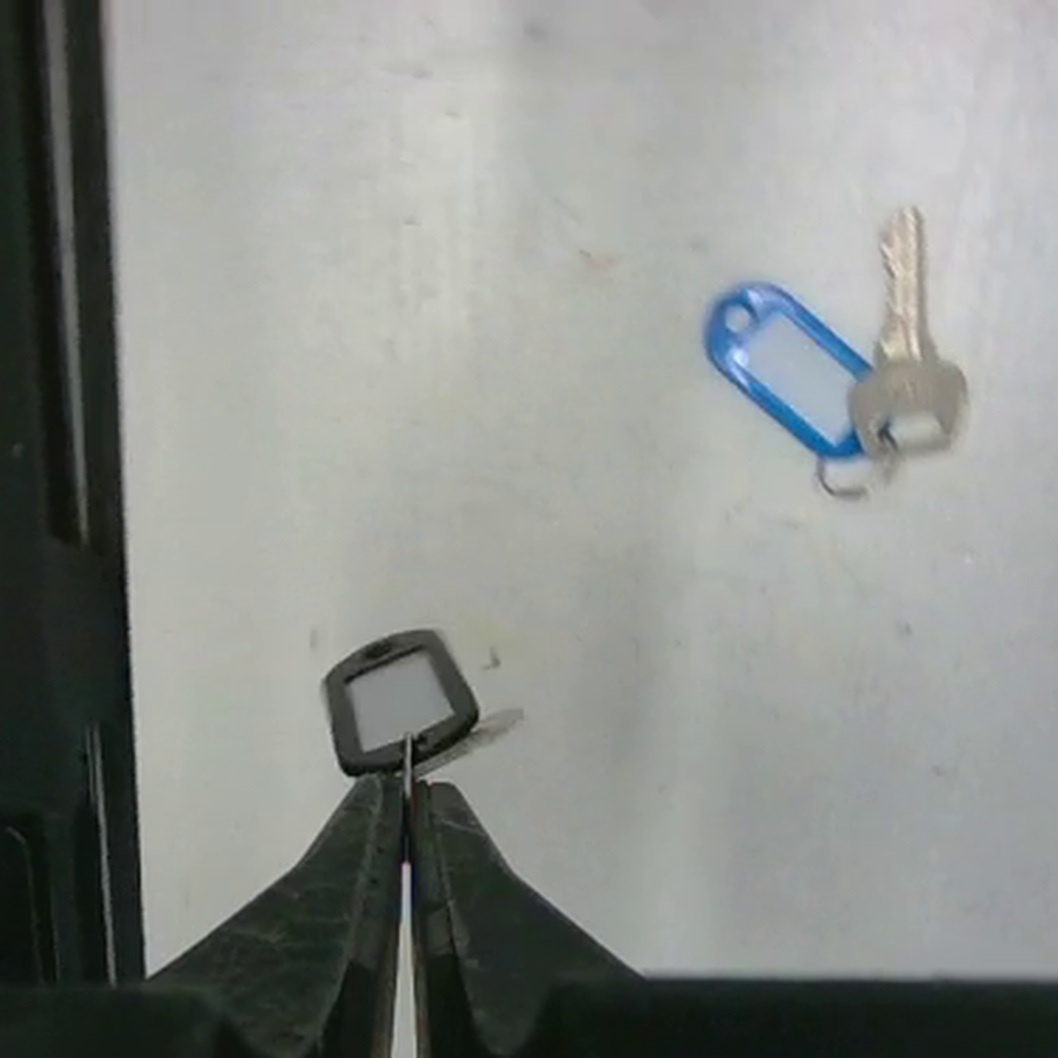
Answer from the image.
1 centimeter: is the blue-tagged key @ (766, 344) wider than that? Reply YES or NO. YES
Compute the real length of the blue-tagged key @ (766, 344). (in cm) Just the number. 4.0
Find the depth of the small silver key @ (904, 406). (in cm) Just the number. 24.8
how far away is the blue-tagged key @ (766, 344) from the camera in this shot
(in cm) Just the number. 25.2
